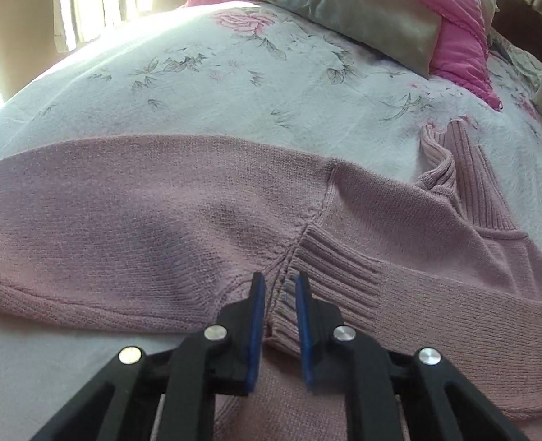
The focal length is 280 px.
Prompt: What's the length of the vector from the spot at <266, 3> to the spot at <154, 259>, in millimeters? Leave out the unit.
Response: 490

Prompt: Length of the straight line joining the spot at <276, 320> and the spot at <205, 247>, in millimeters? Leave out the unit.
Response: 59

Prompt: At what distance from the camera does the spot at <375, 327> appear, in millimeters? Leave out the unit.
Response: 167

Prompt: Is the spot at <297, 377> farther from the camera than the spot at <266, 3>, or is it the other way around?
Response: spot at <266, 3>

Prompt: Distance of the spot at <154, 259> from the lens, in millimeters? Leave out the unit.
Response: 156

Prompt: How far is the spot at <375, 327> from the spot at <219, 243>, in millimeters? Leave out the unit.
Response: 116

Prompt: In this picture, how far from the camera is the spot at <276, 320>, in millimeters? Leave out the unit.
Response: 154

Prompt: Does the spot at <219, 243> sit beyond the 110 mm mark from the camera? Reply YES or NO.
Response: YES

